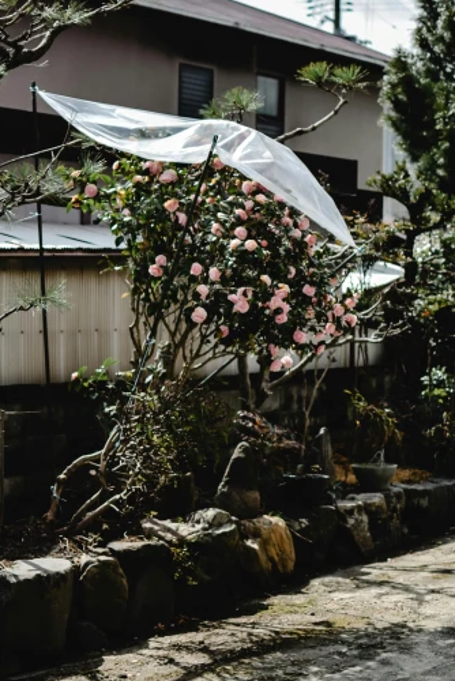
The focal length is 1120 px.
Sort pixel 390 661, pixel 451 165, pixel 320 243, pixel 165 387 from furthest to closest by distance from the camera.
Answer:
1. pixel 451 165
2. pixel 320 243
3. pixel 165 387
4. pixel 390 661

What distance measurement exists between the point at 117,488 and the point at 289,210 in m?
2.67

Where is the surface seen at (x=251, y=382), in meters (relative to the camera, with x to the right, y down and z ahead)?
(0.26, 0.44, 11.98)

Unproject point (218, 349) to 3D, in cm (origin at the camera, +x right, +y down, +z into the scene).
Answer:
(-8, 8, 1005)

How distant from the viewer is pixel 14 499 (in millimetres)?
9369

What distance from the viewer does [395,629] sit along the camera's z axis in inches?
324

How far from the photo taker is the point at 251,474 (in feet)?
31.8

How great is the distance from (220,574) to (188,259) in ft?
8.28

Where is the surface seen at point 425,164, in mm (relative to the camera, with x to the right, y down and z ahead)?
(3587, -3193, 20185)

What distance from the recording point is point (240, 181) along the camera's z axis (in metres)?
9.39

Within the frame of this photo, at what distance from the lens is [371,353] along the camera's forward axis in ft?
47.4

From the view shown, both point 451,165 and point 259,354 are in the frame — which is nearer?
point 259,354

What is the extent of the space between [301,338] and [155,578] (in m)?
2.28

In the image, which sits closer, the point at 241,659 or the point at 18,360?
the point at 241,659

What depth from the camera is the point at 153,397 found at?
8.75 meters

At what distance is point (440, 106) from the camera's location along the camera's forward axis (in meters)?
19.8

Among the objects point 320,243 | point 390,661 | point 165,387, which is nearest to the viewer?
point 390,661

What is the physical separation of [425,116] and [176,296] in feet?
40.9

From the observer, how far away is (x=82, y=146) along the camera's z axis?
913 cm

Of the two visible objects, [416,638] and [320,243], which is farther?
[320,243]

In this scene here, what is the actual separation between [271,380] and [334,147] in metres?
11.3

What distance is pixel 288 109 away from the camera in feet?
68.8

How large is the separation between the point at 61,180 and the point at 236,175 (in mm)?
1904
